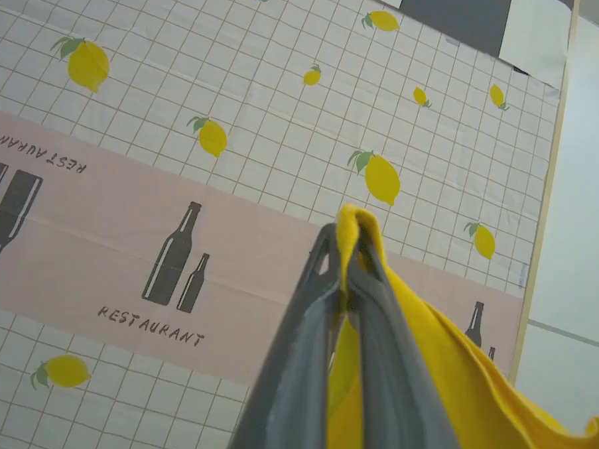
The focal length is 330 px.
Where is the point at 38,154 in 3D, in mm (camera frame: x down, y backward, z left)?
(-116, -561, 431)

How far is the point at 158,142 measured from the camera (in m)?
0.597

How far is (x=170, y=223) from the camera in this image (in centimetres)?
58.5

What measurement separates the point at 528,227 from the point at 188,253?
725 mm

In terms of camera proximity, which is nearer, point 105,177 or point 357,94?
point 105,177

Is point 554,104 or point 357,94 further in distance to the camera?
point 554,104

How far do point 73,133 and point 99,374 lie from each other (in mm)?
402

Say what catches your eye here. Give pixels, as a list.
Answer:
- shirt [436, 354]

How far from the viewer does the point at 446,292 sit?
666 mm

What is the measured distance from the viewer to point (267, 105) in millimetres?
637

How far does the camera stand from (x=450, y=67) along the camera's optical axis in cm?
71.9

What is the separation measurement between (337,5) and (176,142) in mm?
461

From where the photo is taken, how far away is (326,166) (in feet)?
2.107

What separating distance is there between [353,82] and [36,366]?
74.8 cm

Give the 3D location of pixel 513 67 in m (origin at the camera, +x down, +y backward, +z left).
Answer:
(-0.397, -0.749, -0.536)

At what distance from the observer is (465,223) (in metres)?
0.688

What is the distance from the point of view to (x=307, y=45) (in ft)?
2.185

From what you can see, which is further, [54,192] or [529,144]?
[529,144]
